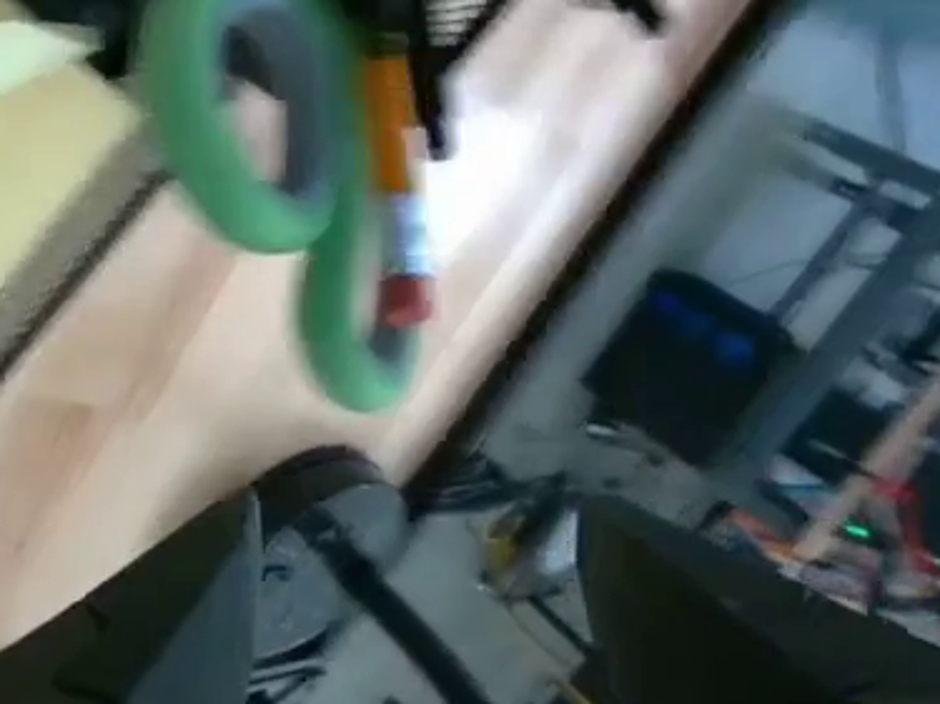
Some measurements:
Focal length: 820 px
How far ahead of the fingertips is the orange pencil located at <392, 154>, measured along the gripper's pointing direction? A rough figure will do. Reply in plain English.
The orange pencil located at <392, 154>: 4 cm.

The orange pencil located at <392, 154> — how much sideways and how much up or down to line up? A rough figure will do. Reply in plain English.
It needs 1 cm left and 4 cm up.

